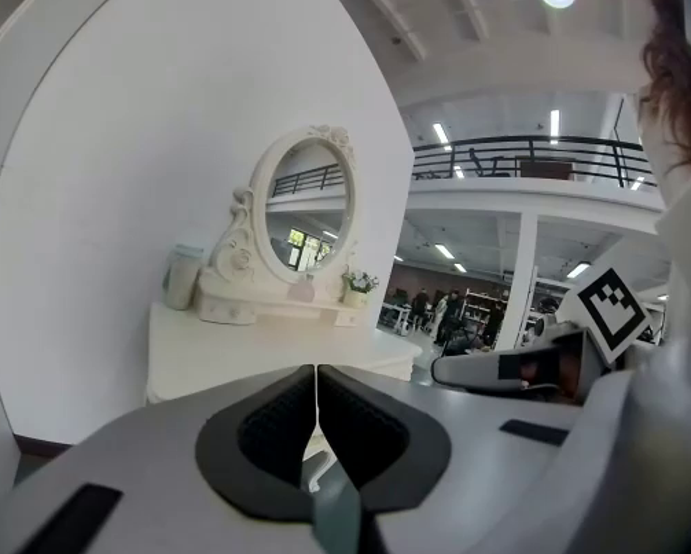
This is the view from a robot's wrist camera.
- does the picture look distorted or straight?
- distorted, with a wide fisheye look
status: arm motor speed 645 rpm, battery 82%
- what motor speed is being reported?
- the arm motor speed is 645 rpm.
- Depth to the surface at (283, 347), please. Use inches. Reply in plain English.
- The distance between the lens and the surface at (283, 347) is 20.7 inches.
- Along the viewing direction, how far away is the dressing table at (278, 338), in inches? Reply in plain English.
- The dressing table at (278, 338) sits 22.3 inches from the camera.
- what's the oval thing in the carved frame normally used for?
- it's a mirror, used for looking at yourself while getting ready.
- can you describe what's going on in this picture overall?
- a gripper with black fingertips is pointed at a cream dressing table with an ornate oval mirror, set against a white wall. there's a small potted plant and a jar-like container on the table. off to the right is a big open two-level space with a railing, people in the background and another gripper-like device with a black and white square marker.
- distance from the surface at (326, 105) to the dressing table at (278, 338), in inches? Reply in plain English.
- The surface at (326, 105) and the dressing table at (278, 338) are 39.0 inches apart.
